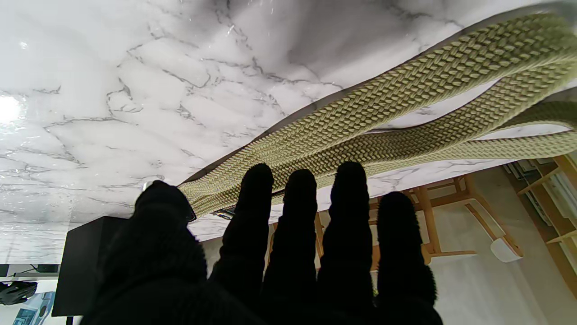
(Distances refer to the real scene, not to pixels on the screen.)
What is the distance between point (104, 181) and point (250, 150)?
18.4cm

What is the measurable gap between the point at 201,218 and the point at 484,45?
466 mm

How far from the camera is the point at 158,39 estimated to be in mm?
132

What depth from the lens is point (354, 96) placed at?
18.3cm

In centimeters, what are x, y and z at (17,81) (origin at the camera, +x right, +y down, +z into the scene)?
(-16.1, -5.5, 14.6)

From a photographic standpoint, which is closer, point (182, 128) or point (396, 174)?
point (182, 128)

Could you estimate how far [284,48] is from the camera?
0.147 metres

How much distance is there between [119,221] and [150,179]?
0.190 metres

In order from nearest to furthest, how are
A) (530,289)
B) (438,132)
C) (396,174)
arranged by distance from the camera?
1. (438,132)
2. (396,174)
3. (530,289)

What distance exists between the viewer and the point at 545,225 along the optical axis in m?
0.519

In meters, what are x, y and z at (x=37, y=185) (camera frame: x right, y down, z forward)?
(-0.280, 0.014, 0.276)

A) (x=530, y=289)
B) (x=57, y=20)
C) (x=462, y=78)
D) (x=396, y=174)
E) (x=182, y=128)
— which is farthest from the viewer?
(x=530, y=289)

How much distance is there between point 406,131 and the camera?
0.247 m

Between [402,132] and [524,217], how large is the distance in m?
0.524

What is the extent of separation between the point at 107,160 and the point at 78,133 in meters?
0.047

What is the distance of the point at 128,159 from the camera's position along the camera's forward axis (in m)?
0.244

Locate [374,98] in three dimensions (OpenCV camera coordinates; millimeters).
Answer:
(67, -54, 181)

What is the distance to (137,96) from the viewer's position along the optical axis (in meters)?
0.170

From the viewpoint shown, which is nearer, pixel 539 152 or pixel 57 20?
pixel 57 20

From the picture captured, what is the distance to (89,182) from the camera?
28.1cm

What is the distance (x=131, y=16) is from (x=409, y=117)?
0.732 ft

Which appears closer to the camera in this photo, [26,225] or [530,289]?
[26,225]

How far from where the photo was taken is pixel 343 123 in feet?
0.627
